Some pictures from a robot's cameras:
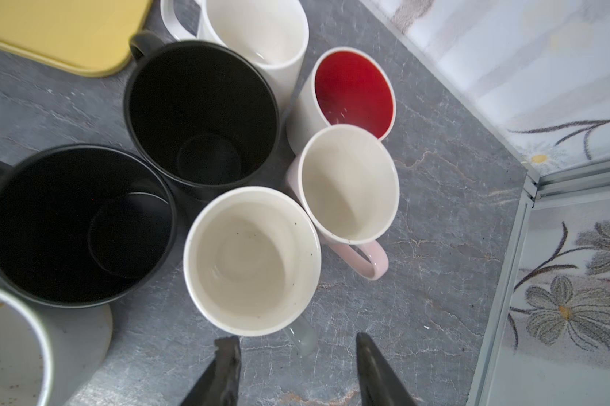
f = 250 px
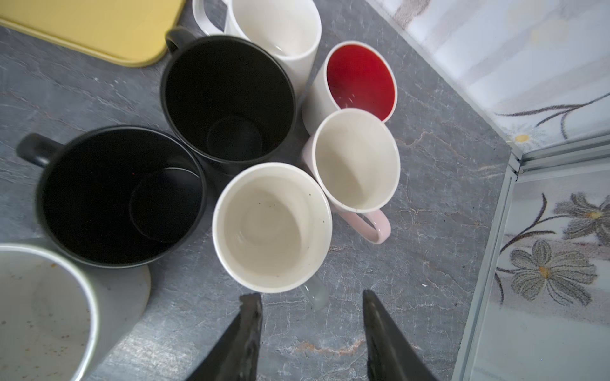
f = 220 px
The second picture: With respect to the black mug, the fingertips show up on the right side of the frame.
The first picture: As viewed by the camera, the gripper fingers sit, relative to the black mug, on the right.
